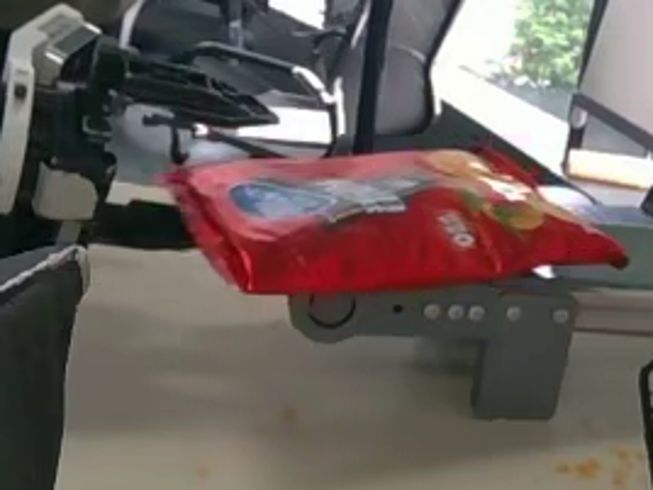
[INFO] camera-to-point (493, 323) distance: 18 inches
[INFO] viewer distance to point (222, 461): 16 inches
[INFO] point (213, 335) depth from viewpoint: 20 inches
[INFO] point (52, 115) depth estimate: 16 inches
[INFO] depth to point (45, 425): 3 inches
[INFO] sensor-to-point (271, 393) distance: 19 inches
